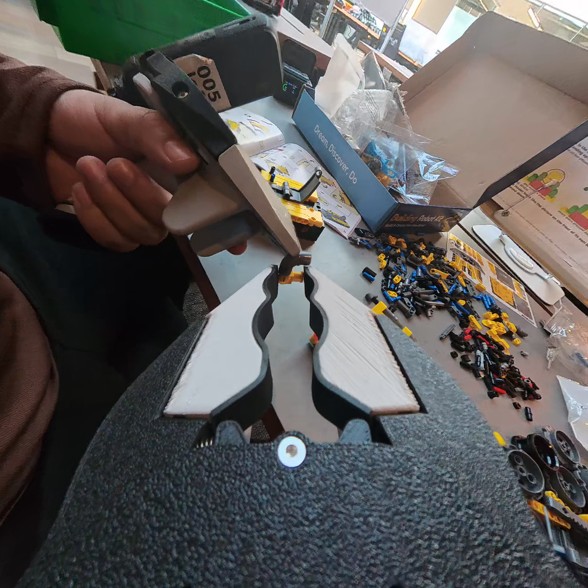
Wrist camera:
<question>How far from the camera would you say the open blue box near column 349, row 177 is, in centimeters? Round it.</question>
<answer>around 40 cm</answer>
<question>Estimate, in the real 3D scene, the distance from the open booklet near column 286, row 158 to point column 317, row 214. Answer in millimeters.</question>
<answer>around 152 mm</answer>
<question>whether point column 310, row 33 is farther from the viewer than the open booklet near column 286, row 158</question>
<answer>yes</answer>
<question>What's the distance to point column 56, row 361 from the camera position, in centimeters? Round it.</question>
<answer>around 21 cm</answer>
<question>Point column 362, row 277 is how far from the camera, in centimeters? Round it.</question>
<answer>around 31 cm</answer>
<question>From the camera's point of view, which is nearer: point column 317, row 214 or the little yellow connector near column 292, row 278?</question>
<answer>the little yellow connector near column 292, row 278</answer>
